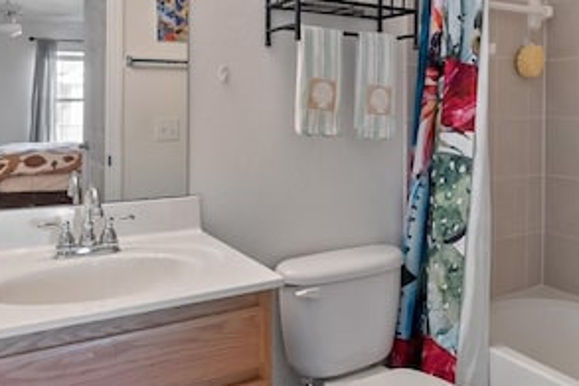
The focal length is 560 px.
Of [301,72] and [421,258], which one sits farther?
[421,258]

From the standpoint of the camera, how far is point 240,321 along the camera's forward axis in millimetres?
1266

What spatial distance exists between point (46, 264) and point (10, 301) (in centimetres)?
11

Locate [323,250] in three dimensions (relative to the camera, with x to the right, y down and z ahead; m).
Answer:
(0.12, 0.19, 1.94)

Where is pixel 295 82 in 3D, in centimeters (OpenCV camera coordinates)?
(2, -36, 179)

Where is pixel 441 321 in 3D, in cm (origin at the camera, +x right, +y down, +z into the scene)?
(51, 42, 192)

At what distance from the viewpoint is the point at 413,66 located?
6.64 feet

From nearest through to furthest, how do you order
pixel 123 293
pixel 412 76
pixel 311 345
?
pixel 123 293 → pixel 311 345 → pixel 412 76

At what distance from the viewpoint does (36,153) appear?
1.53m

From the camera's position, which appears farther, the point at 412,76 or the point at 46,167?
the point at 412,76

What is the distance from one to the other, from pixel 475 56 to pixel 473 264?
0.68 metres

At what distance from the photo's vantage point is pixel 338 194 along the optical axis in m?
1.95

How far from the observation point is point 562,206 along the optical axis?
93.4 inches

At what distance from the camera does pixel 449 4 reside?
179 cm

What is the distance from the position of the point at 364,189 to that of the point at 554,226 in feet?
3.26

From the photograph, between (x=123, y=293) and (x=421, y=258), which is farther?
(x=421, y=258)

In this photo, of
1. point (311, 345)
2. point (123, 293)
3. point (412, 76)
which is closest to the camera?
point (123, 293)

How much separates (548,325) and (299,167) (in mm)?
1268

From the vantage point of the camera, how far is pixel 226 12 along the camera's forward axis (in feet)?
5.48

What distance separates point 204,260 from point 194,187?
31 centimetres

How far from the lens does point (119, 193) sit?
1.61 metres

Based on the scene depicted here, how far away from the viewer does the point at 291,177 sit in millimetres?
1857

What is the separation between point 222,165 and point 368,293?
608mm
